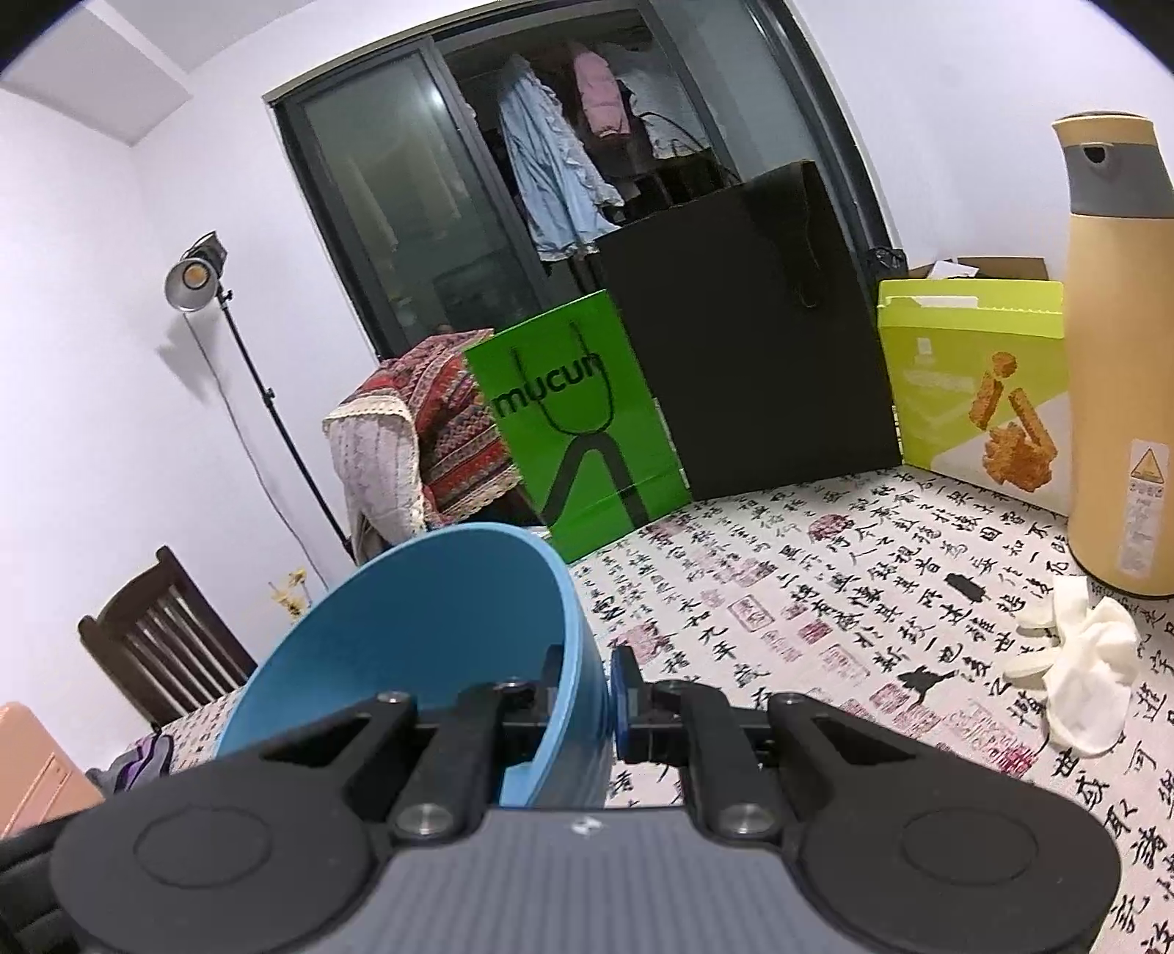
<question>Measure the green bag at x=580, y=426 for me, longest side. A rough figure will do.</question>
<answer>The length of the green bag at x=580, y=426 is about 27 cm.</answer>
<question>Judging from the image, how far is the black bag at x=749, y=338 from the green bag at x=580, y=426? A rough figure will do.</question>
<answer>The 3D distance between the black bag at x=749, y=338 and the green bag at x=580, y=426 comes to 21 cm.</answer>
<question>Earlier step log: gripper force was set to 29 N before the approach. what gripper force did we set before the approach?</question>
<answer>29 N</answer>
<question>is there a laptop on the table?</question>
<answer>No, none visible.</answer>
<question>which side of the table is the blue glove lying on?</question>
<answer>The glove is white, not blue, and it's on the right side of the table.</answer>
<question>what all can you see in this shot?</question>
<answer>A blue container at the gripper, a green paper bag, a black panel-like item, a yellow-green package, a tan thermos, a white glove, a wooden chair, a lamp on a stand, and clothes hanging behind a window.</answer>
